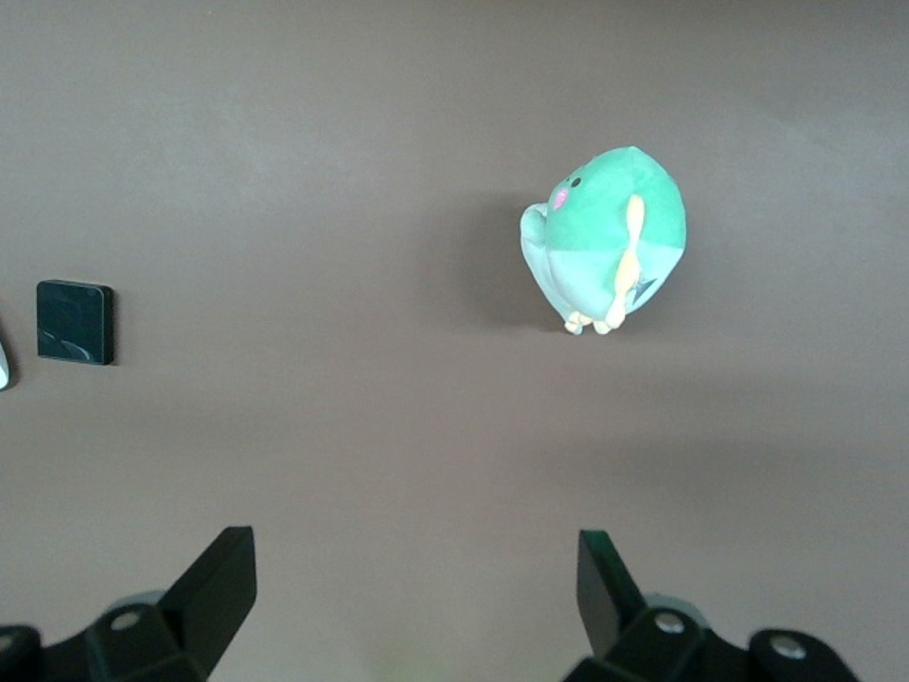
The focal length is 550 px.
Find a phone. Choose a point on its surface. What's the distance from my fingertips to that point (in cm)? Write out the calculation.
Where the fingertips would meet: at (421, 543), depth ~ 16.4 cm
Phone: at (75, 323), depth ~ 57.5 cm
Forward = object depth - fingertip depth = 57.5 - 16.4 = 41.1 cm
Right of the fingertips ~ -39.3 cm
Down from the fingertips ~ -8.1 cm
Distance = sqrt(forward**2 + right**2 + down**2) = sqrt(41.1**2 + (-39.3)**2 + (-8.1)**2) = 57.4 cm
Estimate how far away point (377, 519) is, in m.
0.617
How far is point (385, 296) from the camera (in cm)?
57.3
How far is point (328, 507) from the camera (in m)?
0.617
